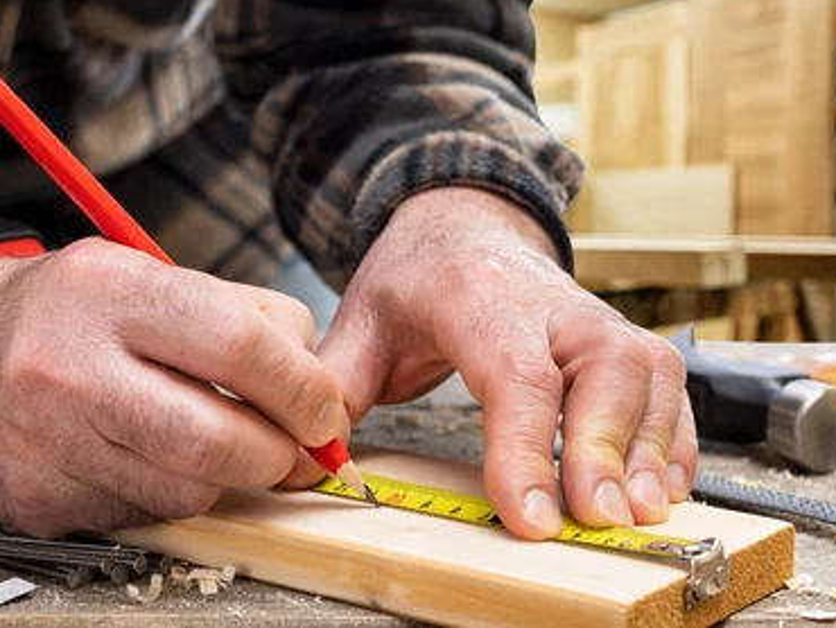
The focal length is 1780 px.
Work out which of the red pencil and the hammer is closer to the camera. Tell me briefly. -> Should be the red pencil.
